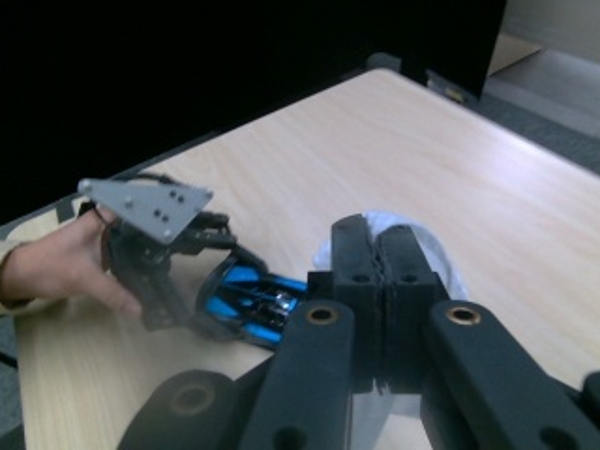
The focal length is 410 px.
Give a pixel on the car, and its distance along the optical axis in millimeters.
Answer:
[254,300], 360 millimeters

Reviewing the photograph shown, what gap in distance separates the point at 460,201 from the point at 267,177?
23.8 cm

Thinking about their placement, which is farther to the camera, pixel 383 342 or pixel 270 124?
pixel 270 124

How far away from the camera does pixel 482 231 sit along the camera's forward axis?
407 mm

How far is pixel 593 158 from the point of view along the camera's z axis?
1371 millimetres

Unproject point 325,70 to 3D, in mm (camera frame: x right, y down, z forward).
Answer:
(72, -434, 1138)

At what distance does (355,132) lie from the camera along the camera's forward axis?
0.56 meters

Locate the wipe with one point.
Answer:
(426, 248)

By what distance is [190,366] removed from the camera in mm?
362

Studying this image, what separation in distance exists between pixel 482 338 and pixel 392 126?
20.92 inches

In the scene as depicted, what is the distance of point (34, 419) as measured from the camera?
355 millimetres

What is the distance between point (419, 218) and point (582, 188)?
0.18 meters

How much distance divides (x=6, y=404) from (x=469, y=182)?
132.4cm

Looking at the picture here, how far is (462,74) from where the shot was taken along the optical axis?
1.37 m

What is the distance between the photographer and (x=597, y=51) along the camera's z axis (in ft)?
4.54

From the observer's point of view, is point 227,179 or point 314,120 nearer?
point 227,179

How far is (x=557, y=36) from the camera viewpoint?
1.48 m

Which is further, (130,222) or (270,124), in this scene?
(270,124)

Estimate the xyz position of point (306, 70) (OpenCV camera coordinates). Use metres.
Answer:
(0.019, -0.418, 1.101)
